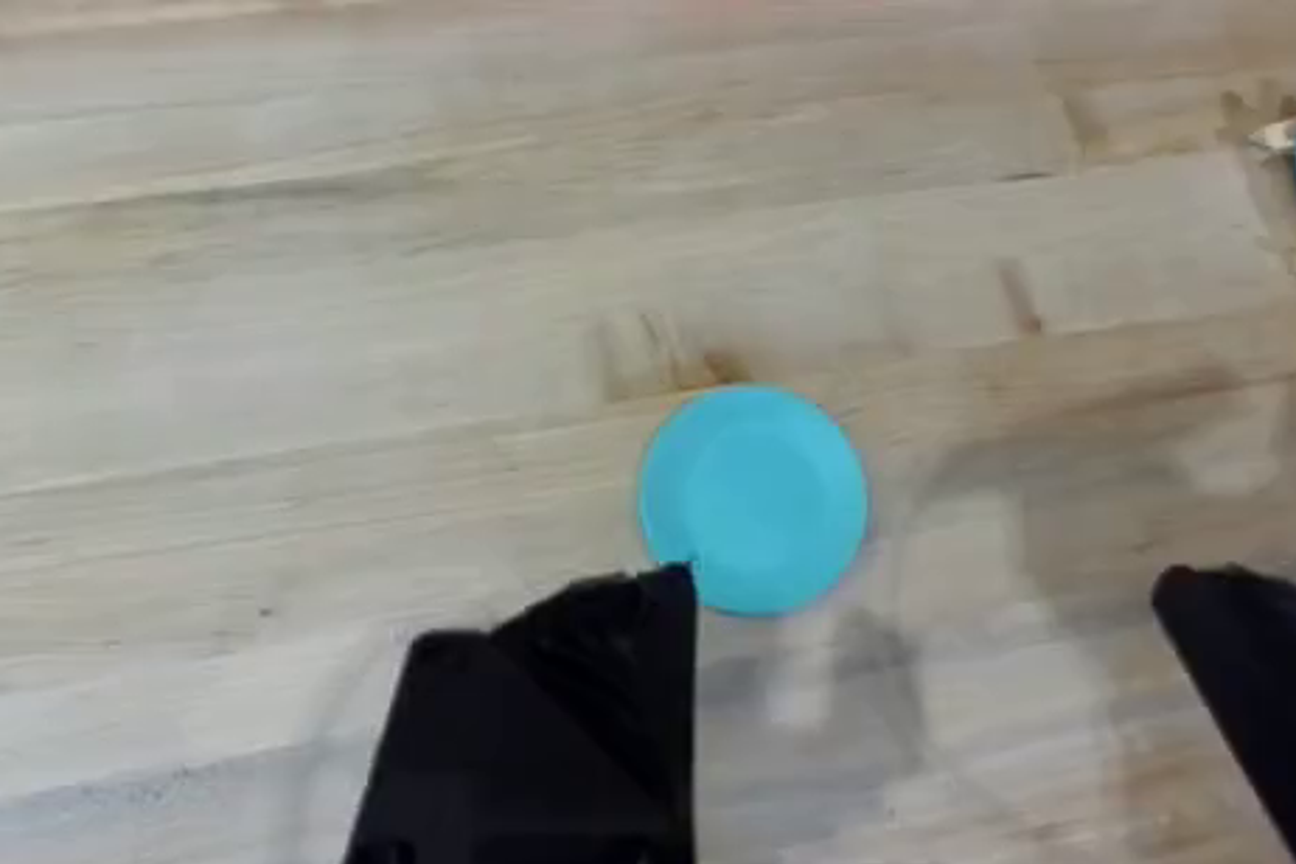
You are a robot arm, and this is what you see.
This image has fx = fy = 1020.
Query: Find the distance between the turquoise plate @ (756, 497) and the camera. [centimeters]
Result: 51.2 cm
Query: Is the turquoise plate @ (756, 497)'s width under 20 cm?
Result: yes
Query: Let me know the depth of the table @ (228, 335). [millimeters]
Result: 498 mm
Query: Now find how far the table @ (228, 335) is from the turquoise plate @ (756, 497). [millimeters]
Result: 270 mm
